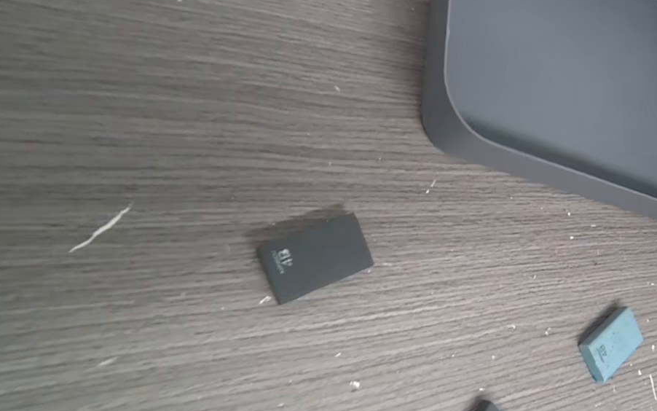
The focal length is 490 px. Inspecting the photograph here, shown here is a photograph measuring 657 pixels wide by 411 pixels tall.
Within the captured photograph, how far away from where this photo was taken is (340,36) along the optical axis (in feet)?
0.869

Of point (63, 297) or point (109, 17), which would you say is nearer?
point (63, 297)

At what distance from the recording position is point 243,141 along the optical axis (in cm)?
23.9

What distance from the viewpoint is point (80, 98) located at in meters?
0.225

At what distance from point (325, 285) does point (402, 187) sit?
65 millimetres

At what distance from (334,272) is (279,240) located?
0.087 ft

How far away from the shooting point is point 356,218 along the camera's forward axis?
0.801ft

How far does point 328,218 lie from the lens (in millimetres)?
240

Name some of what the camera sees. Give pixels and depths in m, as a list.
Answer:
- storage box [580, 53]: 0.312 m

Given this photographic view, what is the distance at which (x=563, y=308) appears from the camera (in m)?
0.266

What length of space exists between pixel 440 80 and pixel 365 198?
6.4 centimetres

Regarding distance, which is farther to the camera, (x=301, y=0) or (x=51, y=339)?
(x=301, y=0)

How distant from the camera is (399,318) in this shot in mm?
238

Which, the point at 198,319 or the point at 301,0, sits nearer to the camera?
the point at 198,319

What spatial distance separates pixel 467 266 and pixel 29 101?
19.1cm

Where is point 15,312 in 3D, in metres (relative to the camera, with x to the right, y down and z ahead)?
(-0.101, 0.036, 0.202)

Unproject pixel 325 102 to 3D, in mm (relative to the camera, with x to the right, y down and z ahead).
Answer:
(2, -46, 254)

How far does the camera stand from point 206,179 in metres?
0.230
